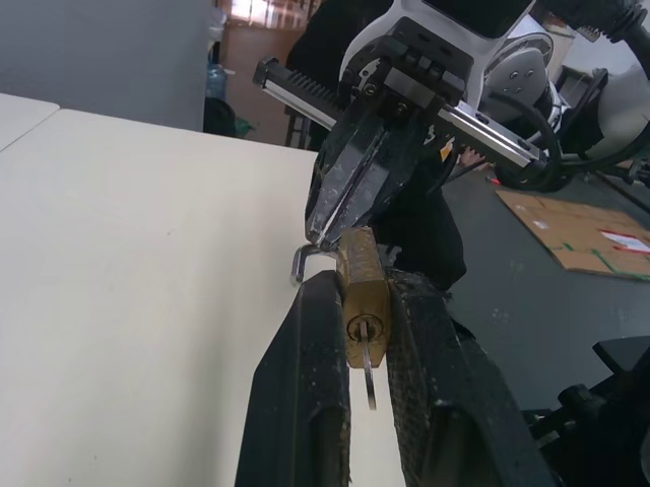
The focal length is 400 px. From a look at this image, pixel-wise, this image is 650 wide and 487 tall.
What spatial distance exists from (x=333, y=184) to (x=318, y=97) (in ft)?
0.16

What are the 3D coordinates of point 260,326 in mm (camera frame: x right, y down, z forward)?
(-48, 60, 293)

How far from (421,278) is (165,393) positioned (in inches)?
7.94

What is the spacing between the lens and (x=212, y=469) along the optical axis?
20.6 centimetres

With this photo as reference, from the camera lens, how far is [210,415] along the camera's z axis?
0.751 ft

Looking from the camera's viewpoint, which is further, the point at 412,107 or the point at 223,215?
the point at 223,215

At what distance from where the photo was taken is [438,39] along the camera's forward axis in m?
0.15

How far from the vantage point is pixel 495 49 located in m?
0.16

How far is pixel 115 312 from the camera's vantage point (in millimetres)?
268

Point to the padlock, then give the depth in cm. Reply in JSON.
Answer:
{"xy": [364, 293], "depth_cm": 8.6}

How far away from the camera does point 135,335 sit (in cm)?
25.9

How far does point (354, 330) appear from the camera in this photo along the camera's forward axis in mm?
88

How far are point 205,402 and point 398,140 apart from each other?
0.612ft

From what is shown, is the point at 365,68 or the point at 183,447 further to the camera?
the point at 183,447

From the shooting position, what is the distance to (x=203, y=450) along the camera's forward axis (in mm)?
212

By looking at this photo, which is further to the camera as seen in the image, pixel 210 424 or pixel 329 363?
pixel 210 424

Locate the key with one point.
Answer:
(369, 376)

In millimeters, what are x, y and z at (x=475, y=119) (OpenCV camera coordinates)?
(58, -49, 154)

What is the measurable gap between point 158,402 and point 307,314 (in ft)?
0.63
